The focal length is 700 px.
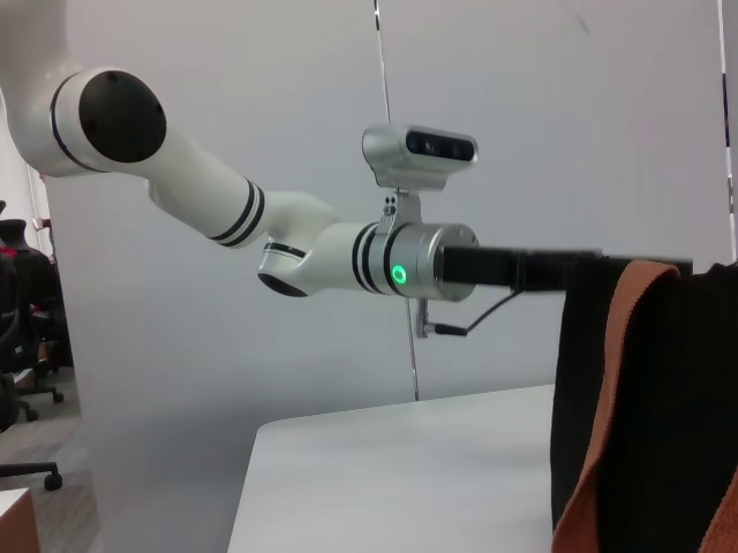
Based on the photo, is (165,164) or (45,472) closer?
(165,164)

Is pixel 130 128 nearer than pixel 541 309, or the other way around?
pixel 130 128

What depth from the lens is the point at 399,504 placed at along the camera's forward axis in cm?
57.5

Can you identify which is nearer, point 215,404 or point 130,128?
point 130,128

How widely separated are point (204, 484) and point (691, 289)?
27.98 inches

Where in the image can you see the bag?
[659,380]

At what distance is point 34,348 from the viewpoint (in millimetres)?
3521

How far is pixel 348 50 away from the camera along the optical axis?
2.676ft

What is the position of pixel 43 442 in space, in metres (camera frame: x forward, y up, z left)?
(3.025, -0.708, 1.431)

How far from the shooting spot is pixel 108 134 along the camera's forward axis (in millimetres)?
458

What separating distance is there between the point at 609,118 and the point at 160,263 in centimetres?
56.4

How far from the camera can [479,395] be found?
33.28 inches

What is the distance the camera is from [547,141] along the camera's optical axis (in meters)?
0.846

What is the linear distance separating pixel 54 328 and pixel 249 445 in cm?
344.8

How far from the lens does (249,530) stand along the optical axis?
21.97 inches

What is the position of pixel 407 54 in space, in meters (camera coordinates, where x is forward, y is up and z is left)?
(0.820, 0.262, -0.036)

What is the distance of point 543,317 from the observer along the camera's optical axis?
0.872 metres

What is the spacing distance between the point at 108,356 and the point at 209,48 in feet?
1.246
